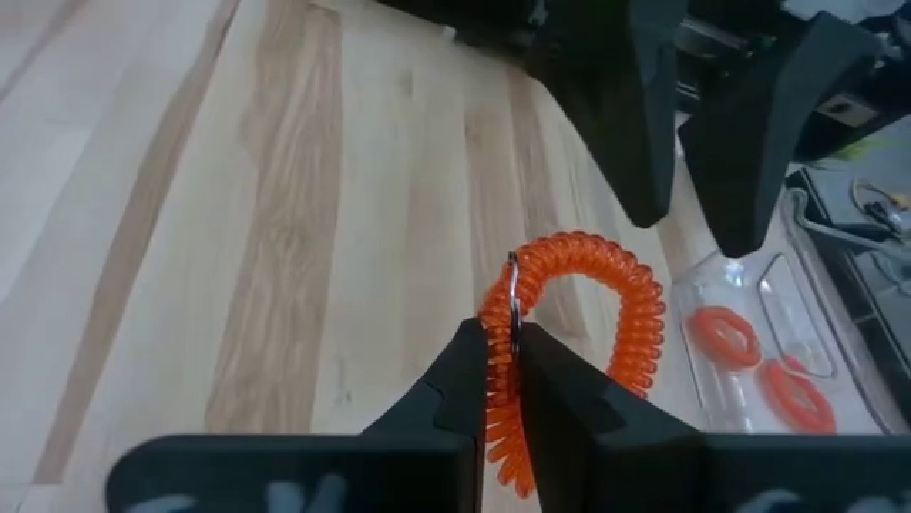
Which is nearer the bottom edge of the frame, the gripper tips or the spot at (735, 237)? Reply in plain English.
The gripper tips are nearer the bottom of the frame than the spot at (735, 237).
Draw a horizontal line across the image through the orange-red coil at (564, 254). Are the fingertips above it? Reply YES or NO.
NO.
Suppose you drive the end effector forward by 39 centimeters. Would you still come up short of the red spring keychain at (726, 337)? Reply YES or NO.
NO
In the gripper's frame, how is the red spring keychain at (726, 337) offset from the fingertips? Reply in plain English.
The gripper should go 19.9 centimeters right, 12.7 centimeters down and 22.0 centimeters forward.
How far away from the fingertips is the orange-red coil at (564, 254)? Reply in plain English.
Approximately 2.5 centimeters.
